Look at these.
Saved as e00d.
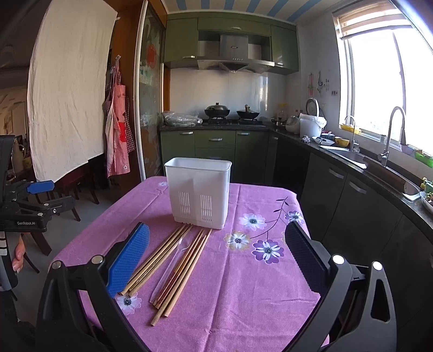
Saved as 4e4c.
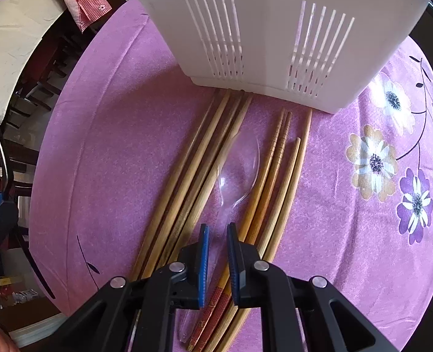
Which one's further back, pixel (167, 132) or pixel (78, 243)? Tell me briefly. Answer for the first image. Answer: pixel (167, 132)
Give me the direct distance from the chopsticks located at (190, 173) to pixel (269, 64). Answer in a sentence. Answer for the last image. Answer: I'd say 9.5 cm.
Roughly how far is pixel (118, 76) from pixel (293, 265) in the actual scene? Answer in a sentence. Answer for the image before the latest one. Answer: It comes to 165.3 cm.
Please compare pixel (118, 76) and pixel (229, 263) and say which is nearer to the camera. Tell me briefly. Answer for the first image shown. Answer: Going with pixel (229, 263).
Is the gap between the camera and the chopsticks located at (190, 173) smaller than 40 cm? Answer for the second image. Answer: yes
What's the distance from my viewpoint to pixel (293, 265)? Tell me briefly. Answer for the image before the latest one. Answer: 28.4 cm or so.
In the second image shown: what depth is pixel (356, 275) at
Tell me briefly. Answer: 10.7 cm.
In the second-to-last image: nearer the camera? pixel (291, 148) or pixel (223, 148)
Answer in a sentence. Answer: That's pixel (291, 148).
